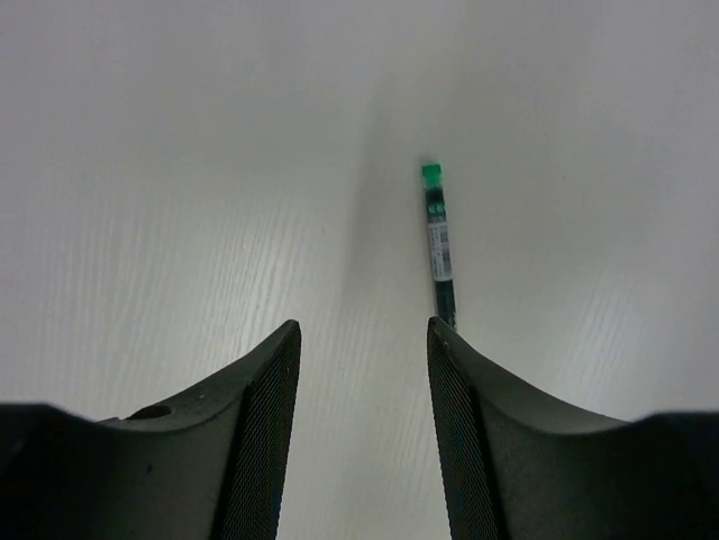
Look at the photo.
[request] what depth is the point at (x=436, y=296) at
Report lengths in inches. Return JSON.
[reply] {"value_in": 9.1}
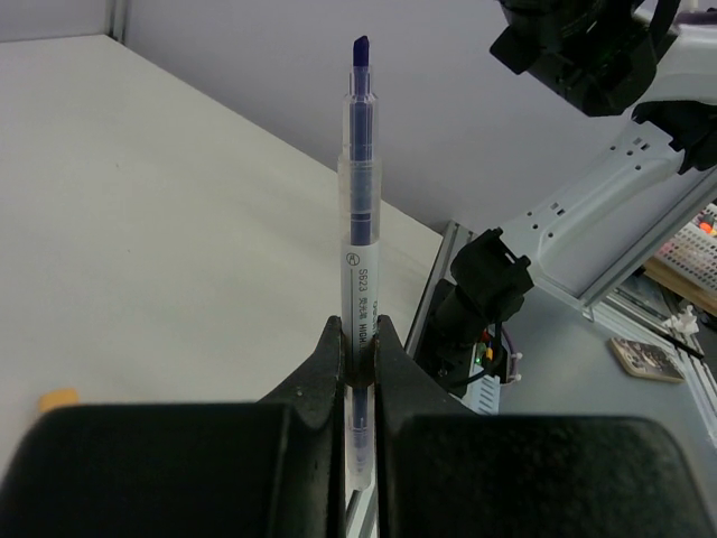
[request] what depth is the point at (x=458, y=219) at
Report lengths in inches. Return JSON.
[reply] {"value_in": 33.0}
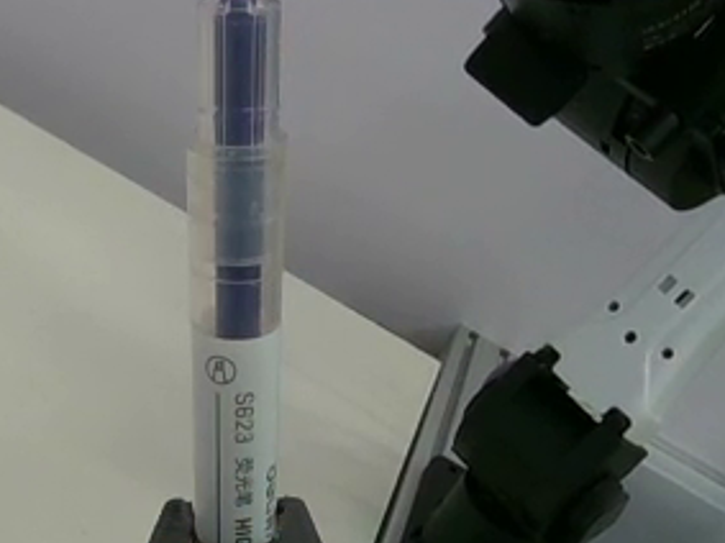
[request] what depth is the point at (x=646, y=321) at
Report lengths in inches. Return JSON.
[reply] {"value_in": 19.4}
